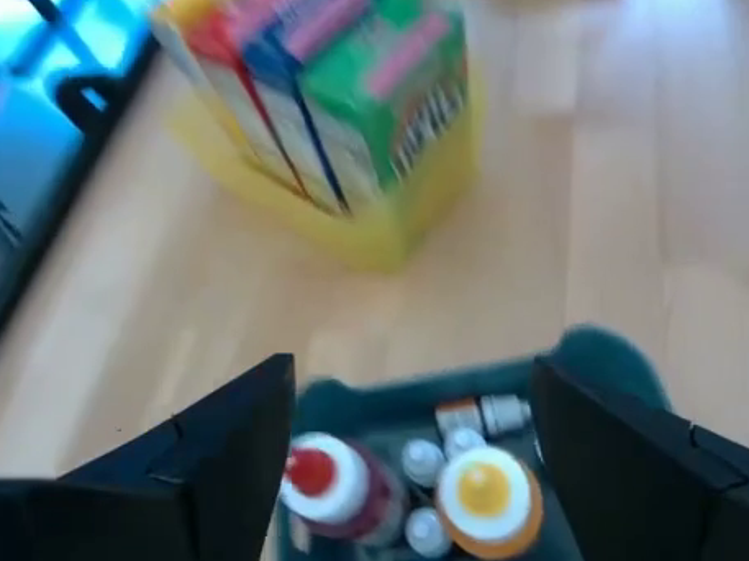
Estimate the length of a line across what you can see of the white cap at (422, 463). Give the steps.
Physical size ≈ 1.8 cm
Edges: (422, 440), (422, 486)
Apparent size = 486 − 440 = 46 px
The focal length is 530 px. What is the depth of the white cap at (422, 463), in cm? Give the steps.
Depth = focal length × physical size / apparent size = 530 × 1.8 / 46 = 20.7 cm
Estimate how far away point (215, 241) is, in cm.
37.6
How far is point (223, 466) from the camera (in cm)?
6.8
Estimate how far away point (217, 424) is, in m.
0.07
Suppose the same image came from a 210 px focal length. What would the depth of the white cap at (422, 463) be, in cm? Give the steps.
Depth = focal length × physical size / apparent size = 210 × 1.8 / 46 = 8.2 cm
